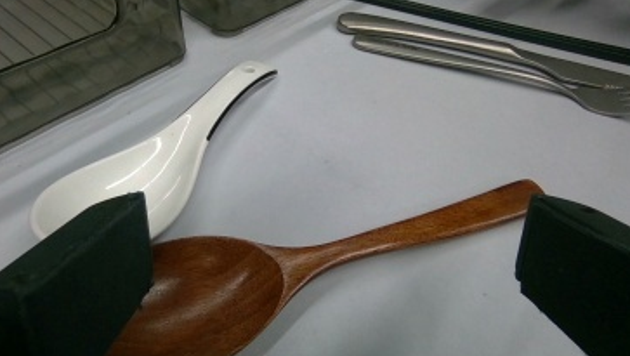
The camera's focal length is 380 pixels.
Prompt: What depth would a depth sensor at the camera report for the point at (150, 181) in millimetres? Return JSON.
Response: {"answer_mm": 139}

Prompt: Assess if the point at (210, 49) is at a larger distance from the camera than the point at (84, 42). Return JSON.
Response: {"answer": true}

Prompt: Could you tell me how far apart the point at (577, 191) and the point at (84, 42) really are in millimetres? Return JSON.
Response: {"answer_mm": 228}

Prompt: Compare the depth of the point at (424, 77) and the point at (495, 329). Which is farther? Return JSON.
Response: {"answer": "point at (424, 77)"}

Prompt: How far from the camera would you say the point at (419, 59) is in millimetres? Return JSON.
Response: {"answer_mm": 226}

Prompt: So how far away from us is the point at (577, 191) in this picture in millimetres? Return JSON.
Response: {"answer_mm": 179}

